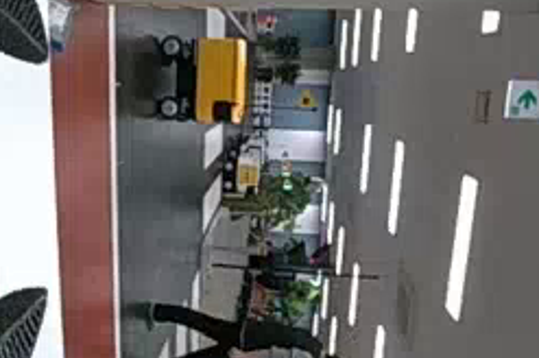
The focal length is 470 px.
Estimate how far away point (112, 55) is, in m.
3.040
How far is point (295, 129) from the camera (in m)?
10.908
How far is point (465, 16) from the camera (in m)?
4.282
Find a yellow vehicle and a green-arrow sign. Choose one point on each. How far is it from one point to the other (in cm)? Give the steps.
Yellow vehicle: pixel (210, 60), depth: about 405.6 cm
Green-arrow sign: pixel (529, 99), depth: about 277.0 cm
Difference across the image: about 201.1 cm
Depth difference = 405.6 - 277.0 = 128.6 cm
Straight-line distance = sqrt(difference across the image^2 + depth difference^2) = sqrt(201.1^2 + 128.6^2) = 238.7 cm
